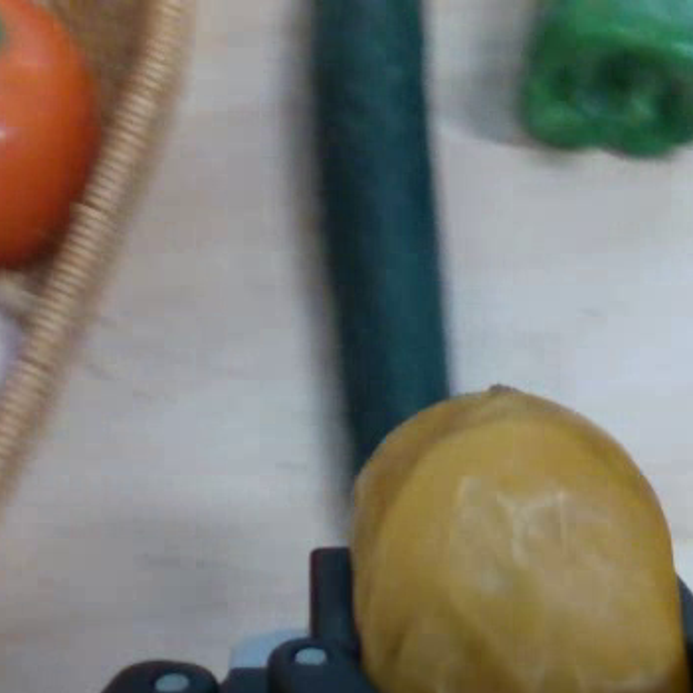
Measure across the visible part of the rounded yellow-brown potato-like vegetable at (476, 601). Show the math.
Physical size ≈ 4.3 cm
Edges: (354, 617), (676, 576)
Size in pixels = sqrt((676 - 354)^2 + (617 - 576)^2) = 325 px
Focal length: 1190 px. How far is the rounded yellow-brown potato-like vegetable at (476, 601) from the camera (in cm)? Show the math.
Distance from the camera = focal length * physical size / size in pixels = 1190 * 4.3 / 325 = 15.7 cm
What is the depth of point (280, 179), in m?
0.398
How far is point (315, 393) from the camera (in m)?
0.376
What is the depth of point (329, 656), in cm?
14.9
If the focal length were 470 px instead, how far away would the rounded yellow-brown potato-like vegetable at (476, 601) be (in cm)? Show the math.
Distance from the camera = focal length * physical size / size in pixels = 470 * 4.3 / 325 = 6.2 cm
